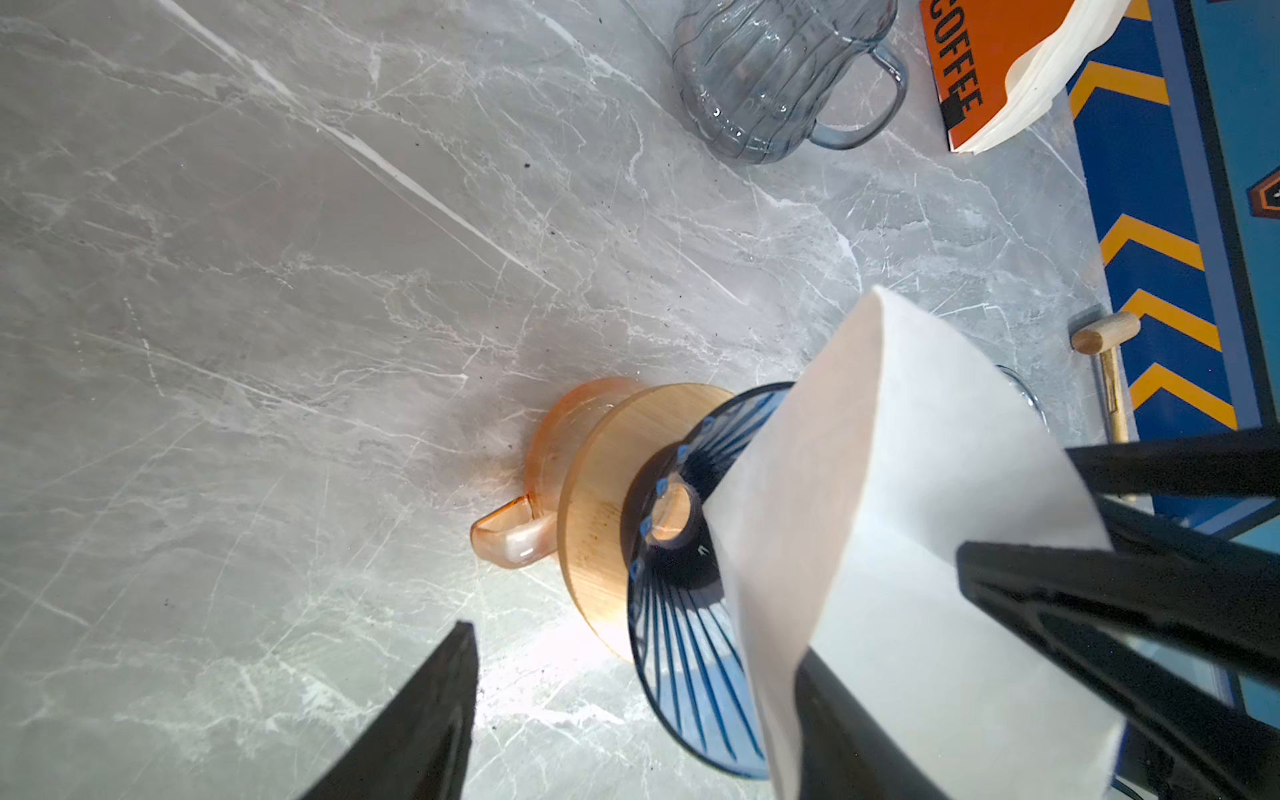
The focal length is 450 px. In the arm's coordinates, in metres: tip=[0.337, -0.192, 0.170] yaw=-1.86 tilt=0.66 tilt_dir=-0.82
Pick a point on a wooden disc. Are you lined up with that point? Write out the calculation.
Wooden disc: at (651, 421)
Going straight down, the gripper lands at: (539, 556)
Error right in the picture ≈ 0.035 m
Error up in the picture ≈ 0.047 m
Picture right, in the arm's axes = (cos(yaw), sin(yaw)) = (cos(-1.86), sin(-1.86)) = (-0.285, -0.958)
Picture up, in the arm's axes = (-sin(yaw), cos(yaw)) = (0.958, -0.285)
Move = error right · picture right + error up · picture up = 0.035 · (-0.285, -0.958) + 0.047 · (0.958, -0.285) = (0.035, -0.047) m
Target = tip + move = (0.337, -0.192) + (0.035, -0.047) = (0.372, -0.239) m
Distance to move = √(0.035² + (-0.047)²) = 0.059 m
Lined up (within 0.02 m)? 0.059 ≥ 0.02, so no
